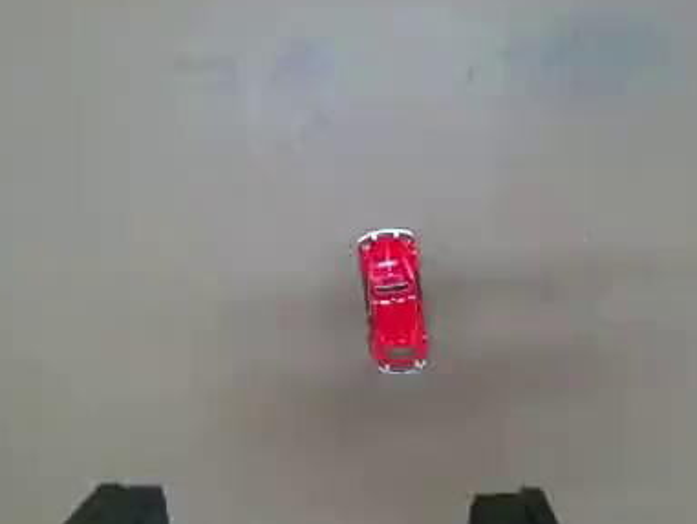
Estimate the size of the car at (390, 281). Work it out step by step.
True size ≈ 11.4 cm
Endpoints: (385, 229), (401, 373)
Apparent size = √((401 - 385)² + (373 - 229)²) = 145 px
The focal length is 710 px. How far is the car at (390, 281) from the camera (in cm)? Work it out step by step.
Distance from the camera = focal length · true size / apparent size = 710 · 11.4 / 145 = 55.8 cm
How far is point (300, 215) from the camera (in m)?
0.560
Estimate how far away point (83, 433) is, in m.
0.591
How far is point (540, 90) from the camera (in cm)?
54.4
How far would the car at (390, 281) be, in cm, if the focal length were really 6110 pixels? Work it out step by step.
Distance from the camera = focal length · true size / apparent size = 6110 · 11.4 / 145 = 480.4 cm
